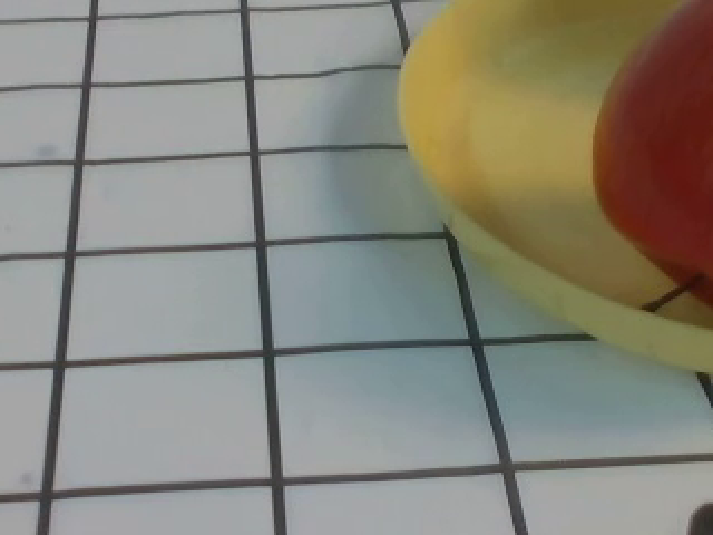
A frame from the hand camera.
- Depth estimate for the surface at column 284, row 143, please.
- 36.0 cm
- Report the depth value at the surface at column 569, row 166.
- 34.8 cm
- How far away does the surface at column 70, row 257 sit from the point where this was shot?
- 32.4 cm
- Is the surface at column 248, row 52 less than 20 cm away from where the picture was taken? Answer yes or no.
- no
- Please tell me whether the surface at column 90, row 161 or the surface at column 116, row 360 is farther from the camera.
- the surface at column 90, row 161
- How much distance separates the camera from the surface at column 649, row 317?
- 28.1 cm
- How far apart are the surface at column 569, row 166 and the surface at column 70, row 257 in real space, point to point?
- 12.8 cm
